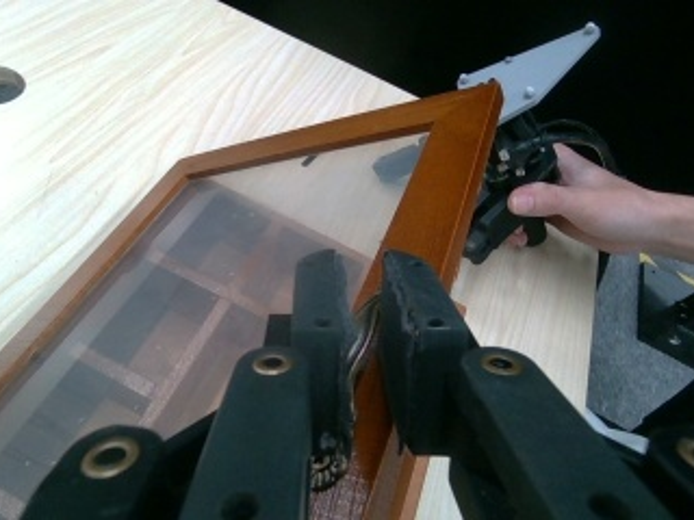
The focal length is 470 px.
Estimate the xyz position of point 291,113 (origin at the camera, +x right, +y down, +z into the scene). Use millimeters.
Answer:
(-52, -135, 433)

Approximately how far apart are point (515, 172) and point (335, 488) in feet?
0.919

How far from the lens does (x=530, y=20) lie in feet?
1.671

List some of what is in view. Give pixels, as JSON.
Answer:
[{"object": "glass lid", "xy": [181, 271]}]

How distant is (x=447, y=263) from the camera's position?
134 mm

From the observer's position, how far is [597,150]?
33.9 cm

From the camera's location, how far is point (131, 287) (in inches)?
9.84

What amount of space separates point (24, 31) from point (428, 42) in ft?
1.329

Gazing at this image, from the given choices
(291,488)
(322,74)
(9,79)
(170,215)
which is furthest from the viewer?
(322,74)

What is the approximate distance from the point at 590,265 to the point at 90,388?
40.7 cm

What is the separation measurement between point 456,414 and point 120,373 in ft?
0.603

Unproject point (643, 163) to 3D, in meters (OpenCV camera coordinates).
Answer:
(0.342, -0.112, 0.568)

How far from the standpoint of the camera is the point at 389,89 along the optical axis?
0.498 meters

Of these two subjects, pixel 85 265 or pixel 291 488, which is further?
pixel 85 265

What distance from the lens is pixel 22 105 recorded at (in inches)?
13.67

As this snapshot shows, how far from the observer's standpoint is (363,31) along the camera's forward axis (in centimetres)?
54.6

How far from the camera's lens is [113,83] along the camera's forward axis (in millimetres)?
389

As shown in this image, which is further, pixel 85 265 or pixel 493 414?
pixel 85 265
